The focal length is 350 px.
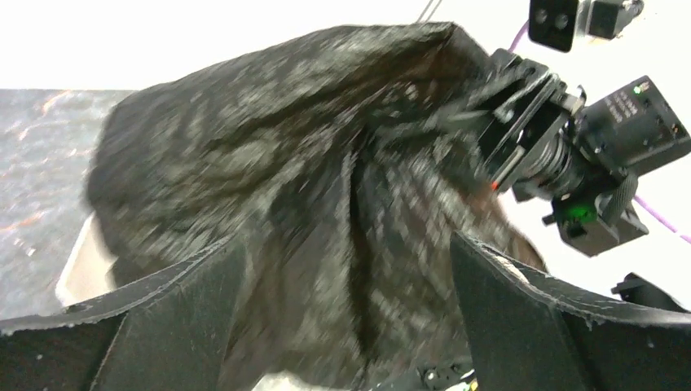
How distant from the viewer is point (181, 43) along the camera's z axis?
713 millimetres

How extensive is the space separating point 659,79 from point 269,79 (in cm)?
74.8

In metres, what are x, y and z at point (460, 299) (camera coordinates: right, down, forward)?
(0.041, 0.039, 0.132)

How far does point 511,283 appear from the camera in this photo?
0.300 feet

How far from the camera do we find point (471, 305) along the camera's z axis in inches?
4.78

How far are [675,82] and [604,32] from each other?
0.565m

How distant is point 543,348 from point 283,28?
33.76 inches

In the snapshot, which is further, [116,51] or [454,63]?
[116,51]

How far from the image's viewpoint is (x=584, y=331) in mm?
63

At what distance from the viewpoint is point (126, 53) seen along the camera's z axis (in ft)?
2.218

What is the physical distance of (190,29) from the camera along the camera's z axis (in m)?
0.698

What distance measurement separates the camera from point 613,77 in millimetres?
671

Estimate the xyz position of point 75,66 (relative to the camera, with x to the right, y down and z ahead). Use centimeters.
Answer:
(-51.3, -24.2, 64.9)

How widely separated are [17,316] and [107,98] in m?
0.413

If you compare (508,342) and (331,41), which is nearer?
(508,342)

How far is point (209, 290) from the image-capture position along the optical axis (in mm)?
108

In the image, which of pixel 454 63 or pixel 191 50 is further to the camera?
pixel 191 50
